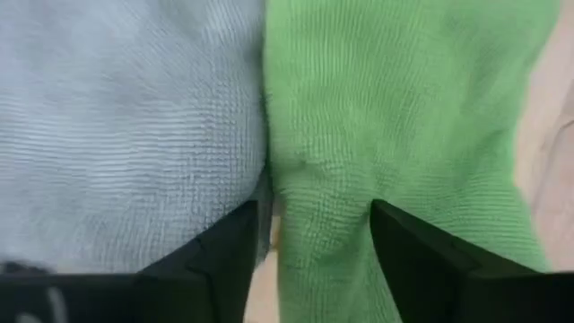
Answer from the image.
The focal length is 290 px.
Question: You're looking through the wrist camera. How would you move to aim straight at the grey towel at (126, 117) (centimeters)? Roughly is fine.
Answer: 6 centimeters left and 4 centimeters up

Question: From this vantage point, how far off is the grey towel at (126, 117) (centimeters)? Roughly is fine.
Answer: 9 centimeters

